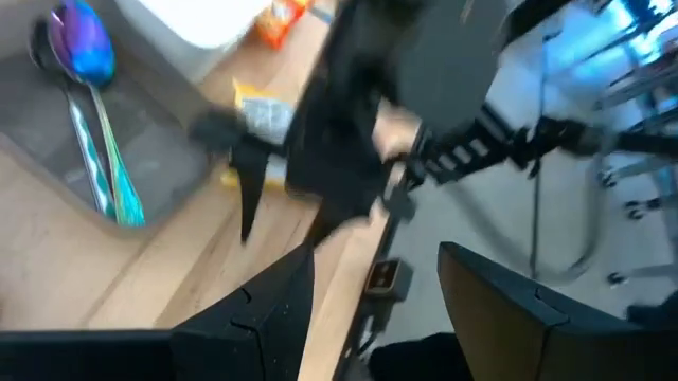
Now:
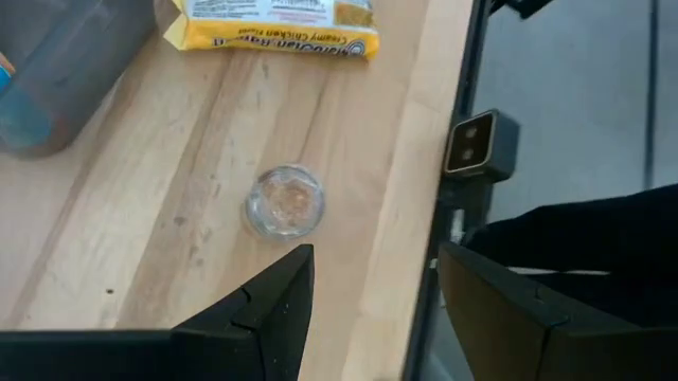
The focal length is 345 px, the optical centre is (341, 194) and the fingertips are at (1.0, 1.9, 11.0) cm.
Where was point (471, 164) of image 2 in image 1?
[382, 288]
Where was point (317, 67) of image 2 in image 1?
[298, 206]
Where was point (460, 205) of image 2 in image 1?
[371, 315]
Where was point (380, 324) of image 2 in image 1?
out of view
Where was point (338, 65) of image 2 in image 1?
[312, 208]
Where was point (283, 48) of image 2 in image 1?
[281, 194]
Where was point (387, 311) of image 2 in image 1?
out of view
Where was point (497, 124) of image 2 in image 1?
[400, 268]
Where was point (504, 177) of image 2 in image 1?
[400, 300]
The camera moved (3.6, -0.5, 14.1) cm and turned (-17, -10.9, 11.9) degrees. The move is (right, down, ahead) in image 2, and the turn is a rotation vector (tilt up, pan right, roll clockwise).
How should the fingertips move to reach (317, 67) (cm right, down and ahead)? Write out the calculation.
Match in image 1: (298, 206)
Lens distortion: small
Corrected for the turn = (298, 206) rotated by (17, 10.9, -11.9) degrees = (356, 104)
Parallax in x = 356 - 317 = 39 px
Pixels from centre = 356 - 341 = 15 px
Depth = (focal length * move right - pixels from centre * move ahead) / parallax = (345 * 3.6 - 15 * 14.1) / 39 = (1242 - 211.5) / 39 = 1030.5 / 39 = 26.4 cm
Right of the camera = (x - centre x) * depth / focal length = (317 - 341) * 26.4 / 345 = -1.8 cm
Down from the camera = (y - centre y) * depth / focal length = (67 - 194) * 26.4 / 345 = -9.7 cm
Offset = (right, down, depth) - fingertips = (-1.8, -9.7, 26.4) - (1.0, 1.9, 11.0) = (-2.8, -11.6, 15.4) cm
Would closing now pinch that exact spot? no
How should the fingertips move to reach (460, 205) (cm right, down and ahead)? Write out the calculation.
Match in image 1: (371, 315)
Lens distortion: small, but the shift is too small to rely on once the turn is undone
Depth by eye: about 26.8 cm
Right of the camera = (x - centre x) * depth / focal length = (460 - 341) * 26.8 / 345 = 9.2 cm
Down from the camera = (y - centre y) * depth / focal length = (205 - 194) * 26.8 / 345 = 0.9 cm
Offset = (right, down, depth) - fingertips = (9.2, 0.9, 26.8) - (1.0, 1.9, 11.0) = (8.2, -1.0, 15.8) cm
Would closing now pinch that exact spot? no
